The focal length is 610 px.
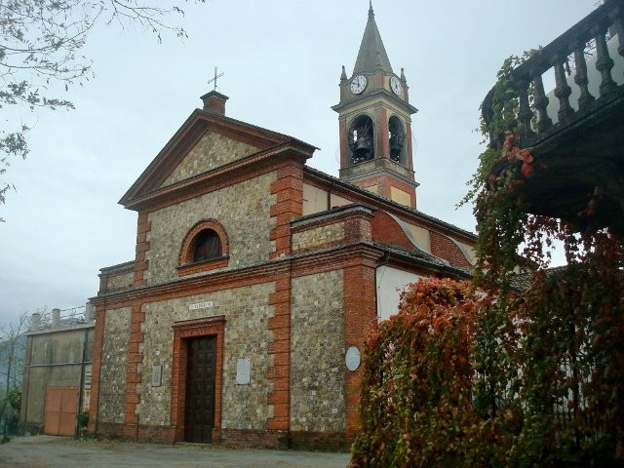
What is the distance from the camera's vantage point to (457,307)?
6930 mm

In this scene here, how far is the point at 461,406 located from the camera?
6617 mm

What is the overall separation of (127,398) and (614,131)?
1717 cm

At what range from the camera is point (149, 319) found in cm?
1877

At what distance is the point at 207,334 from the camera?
1677 cm

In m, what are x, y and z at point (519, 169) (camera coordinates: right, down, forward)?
(1.74, -0.54, 5.12)

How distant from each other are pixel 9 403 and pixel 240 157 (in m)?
19.3

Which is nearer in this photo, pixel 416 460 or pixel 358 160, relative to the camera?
pixel 416 460

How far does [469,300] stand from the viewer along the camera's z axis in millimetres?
6754

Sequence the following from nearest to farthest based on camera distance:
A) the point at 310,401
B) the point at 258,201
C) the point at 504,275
the point at 504,275 < the point at 310,401 < the point at 258,201

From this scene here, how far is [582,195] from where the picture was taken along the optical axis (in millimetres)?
5746

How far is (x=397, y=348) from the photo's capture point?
294 inches

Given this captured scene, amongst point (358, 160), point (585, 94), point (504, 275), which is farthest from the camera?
point (358, 160)

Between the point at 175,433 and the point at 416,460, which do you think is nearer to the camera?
the point at 416,460

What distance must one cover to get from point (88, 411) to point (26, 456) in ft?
27.5

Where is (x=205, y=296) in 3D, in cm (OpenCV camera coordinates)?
(-301, 177, 1717)

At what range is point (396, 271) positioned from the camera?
14852mm

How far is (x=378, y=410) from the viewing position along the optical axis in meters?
7.56

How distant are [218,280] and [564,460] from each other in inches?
477

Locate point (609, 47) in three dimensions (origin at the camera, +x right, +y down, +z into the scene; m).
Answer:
(2.51, -1.57, 5.12)

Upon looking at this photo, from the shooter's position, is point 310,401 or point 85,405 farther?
point 85,405

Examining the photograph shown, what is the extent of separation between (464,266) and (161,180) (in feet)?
33.0

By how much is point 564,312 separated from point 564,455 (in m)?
1.32
